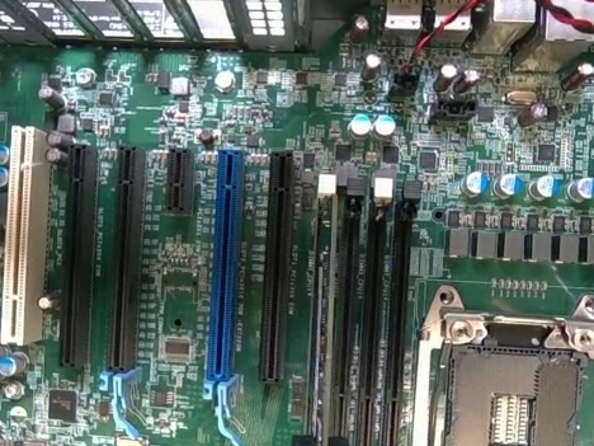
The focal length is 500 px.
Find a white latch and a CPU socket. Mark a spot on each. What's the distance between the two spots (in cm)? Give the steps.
White latch: at (325, 184), depth ≈ 18.3 cm
CPU socket: at (510, 411), depth ≈ 19.6 cm
Offset across the image ≈ 11.5 cm
Depth offset = 19.6 − 18.3 = 1.3 cm
Straight-line distance = √(offset across the image² + depth offset²) = √(11.5² + 1.3²) = 11.6 cm
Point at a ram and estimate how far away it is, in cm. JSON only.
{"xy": [321, 371], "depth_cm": 20.1}
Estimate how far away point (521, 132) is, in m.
0.197
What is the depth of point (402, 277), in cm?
19.7
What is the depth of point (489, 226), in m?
0.197
